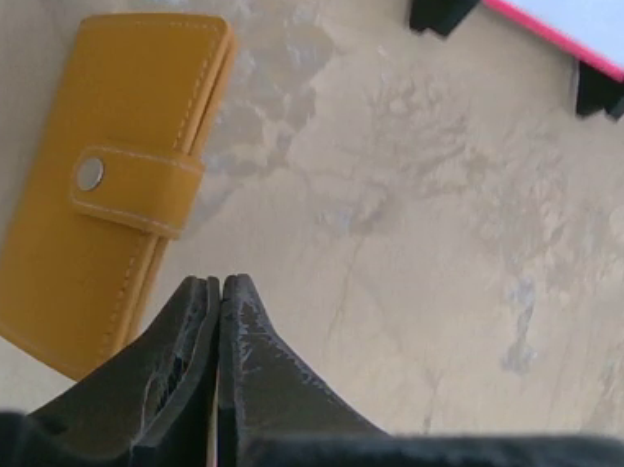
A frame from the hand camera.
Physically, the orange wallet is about 0.109m in length.
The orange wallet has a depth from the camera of 0.202m.
